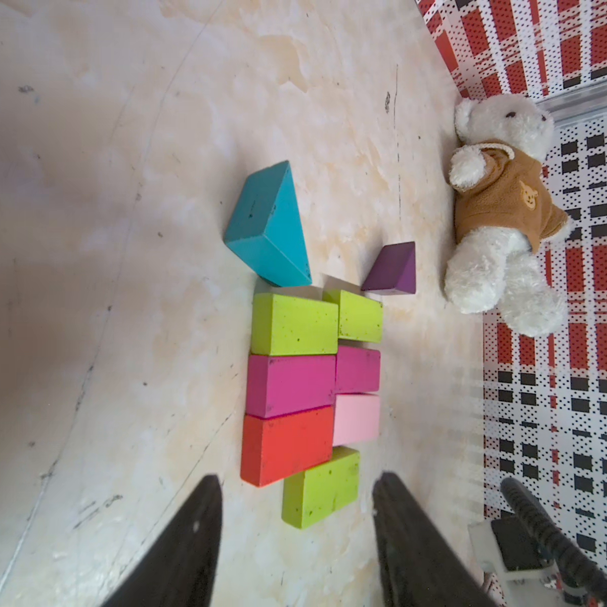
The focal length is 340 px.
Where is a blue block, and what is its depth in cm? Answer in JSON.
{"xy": [263, 234], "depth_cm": 14.9}
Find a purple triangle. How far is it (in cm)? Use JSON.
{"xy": [391, 279], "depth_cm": 26.2}
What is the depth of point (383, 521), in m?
0.09
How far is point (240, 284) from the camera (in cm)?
17.5
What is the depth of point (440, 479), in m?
0.40
